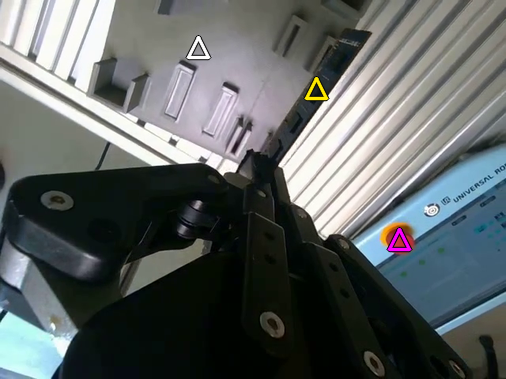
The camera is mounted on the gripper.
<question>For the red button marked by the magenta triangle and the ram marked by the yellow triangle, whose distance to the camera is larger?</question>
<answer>the red button</answer>
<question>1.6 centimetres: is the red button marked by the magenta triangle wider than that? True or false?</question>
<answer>true</answer>
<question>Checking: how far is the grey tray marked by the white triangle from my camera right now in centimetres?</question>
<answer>30.0 centimetres</answer>
